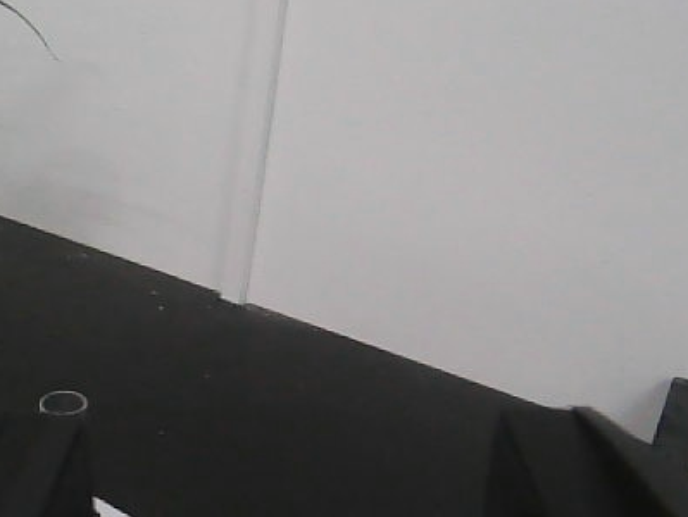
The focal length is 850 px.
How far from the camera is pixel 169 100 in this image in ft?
3.01

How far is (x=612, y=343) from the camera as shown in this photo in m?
0.78

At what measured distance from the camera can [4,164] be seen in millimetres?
1046

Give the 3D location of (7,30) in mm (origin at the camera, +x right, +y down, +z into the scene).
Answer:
(-403, -274, 994)

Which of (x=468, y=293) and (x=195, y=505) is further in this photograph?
(x=468, y=293)

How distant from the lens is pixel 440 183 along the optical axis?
81.1 cm

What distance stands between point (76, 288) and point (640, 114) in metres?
0.57

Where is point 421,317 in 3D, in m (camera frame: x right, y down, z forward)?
(0.076, 0.060, 0.850)

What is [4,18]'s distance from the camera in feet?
3.26

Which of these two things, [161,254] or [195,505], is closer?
[195,505]

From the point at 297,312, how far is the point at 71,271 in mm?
258

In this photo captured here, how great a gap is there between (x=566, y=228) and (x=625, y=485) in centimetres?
69.5

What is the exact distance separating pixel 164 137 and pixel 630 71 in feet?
1.59

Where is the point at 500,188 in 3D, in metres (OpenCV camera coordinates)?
(0.143, -0.064, 0.788)

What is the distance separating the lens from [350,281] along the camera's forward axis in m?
0.87

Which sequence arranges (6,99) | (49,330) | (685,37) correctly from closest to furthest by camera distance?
(685,37) < (49,330) < (6,99)

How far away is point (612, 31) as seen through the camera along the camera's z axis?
0.72 meters

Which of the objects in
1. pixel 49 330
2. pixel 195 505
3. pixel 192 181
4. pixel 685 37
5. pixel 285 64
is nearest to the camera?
pixel 195 505

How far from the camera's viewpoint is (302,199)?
2.874 feet

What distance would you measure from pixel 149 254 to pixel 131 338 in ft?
0.67

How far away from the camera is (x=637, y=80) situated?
0.72 m

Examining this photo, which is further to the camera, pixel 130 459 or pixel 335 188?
pixel 335 188

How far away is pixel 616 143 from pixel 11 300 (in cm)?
58.6
